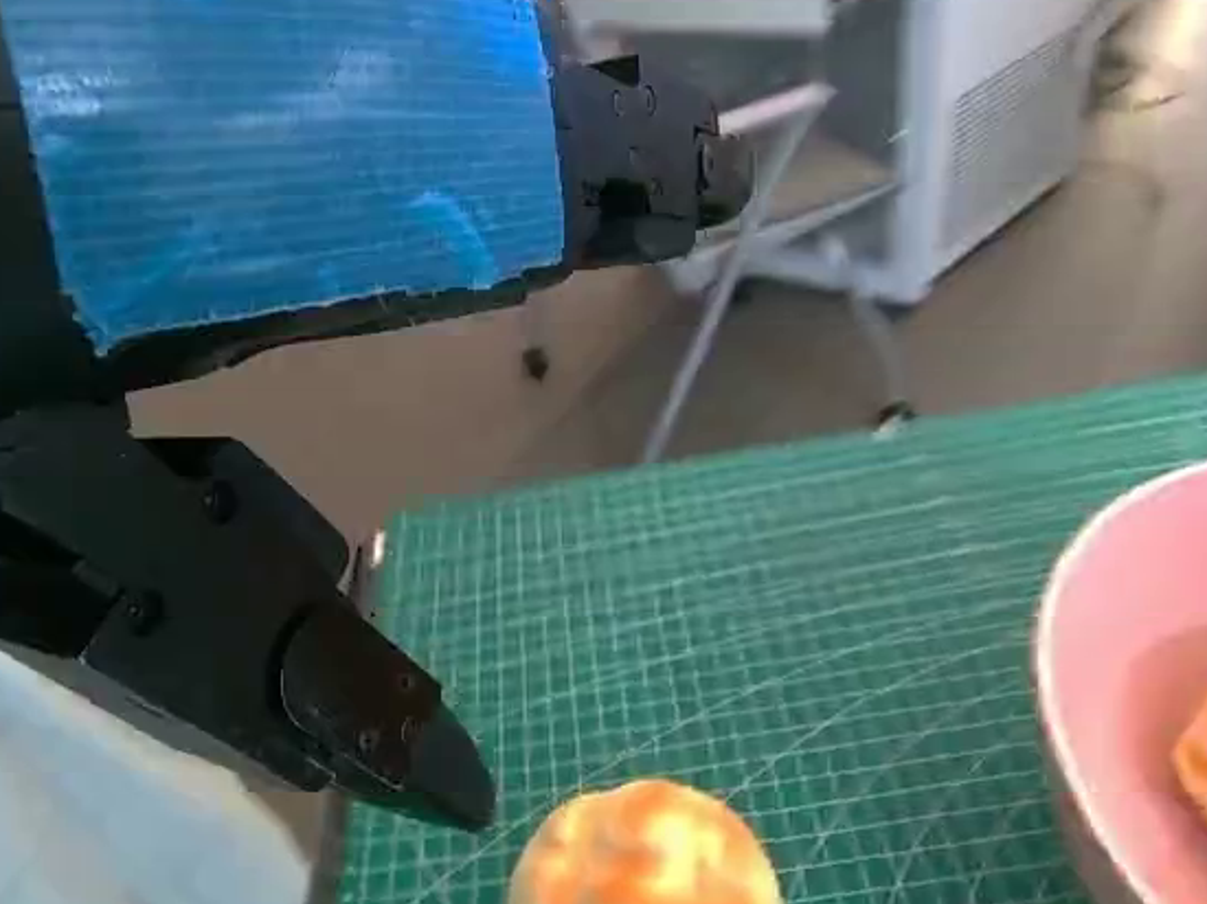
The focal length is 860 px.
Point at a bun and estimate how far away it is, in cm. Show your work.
Pixel: (646, 869)
Edge pixels: (521, 855), (766, 855)
Span in the image = 766 - 521 = 245 px
Actual span ~ 7.3 cm
Depth = focal length * actual span / span in the image = 860 * 7.3 / 245 = 25.6 cm
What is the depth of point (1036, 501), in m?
0.370
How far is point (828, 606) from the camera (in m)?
0.347
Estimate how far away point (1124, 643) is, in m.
0.252
